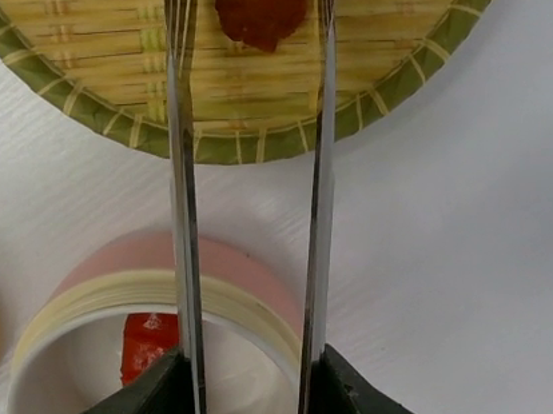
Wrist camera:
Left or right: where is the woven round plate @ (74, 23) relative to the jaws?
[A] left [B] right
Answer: [A] left
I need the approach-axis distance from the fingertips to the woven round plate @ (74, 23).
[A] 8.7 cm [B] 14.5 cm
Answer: [A] 8.7 cm
